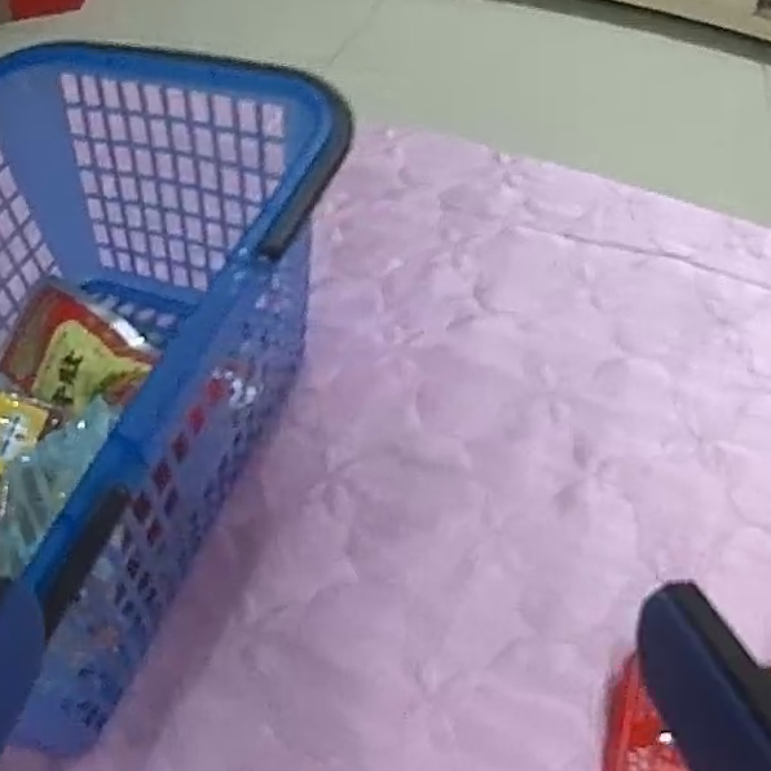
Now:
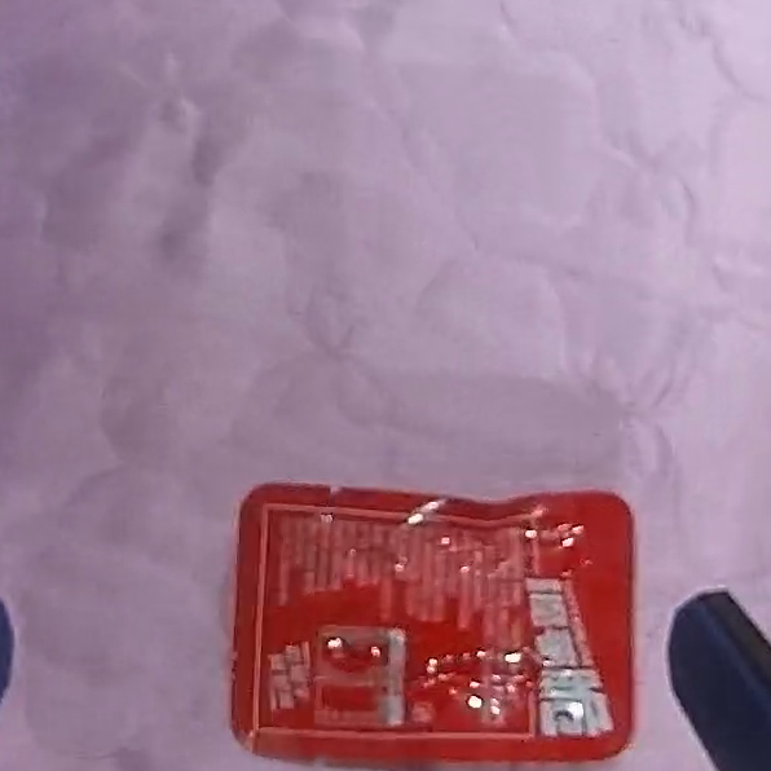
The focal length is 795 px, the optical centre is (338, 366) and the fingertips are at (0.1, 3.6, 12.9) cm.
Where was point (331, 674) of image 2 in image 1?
[663, 765]
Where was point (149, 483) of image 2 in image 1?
[553, 650]
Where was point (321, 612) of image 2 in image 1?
[661, 727]
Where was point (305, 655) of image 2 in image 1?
[649, 753]
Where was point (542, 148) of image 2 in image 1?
out of view
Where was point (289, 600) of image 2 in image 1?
[642, 719]
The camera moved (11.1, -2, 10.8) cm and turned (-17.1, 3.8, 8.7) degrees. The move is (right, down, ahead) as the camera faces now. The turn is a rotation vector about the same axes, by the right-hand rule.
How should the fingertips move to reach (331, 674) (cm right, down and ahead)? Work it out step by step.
In image 1: (663, 765)
Lens distortion: too large to triangulate
Depth ≈ 15.5 cm
Right of the camera ≈ -0.1 cm
Down from the camera ≈ 6.3 cm
From the fingertips = (right, down, depth) - fingertips = (-0.1, 6.3, 15.5) - (0.1, 3.6, 12.9) = (-0.2, 2.7, 2.6) cm
Between the fingers? no
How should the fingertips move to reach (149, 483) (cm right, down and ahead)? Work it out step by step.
In image 1: (553, 650)
Lens distortion: too large to triangulate
Depth ≈ 17.7 cm
Right of the camera = (x - centre x) · depth / focal length = (149 - 338) · 17.7 / 795 = -4.2 cm
Down from the camera = (y - centre y) · depth / focal length = (483 - 366) · 17.7 / 795 = 2.6 cm
From the fingertips = (right, down, depth) - fingertips = (-4.2, 2.6, 17.7) - (0.1, 3.6, 12.9) = (-4.3, -1.0, 4.8) cm
Between the fingers? no
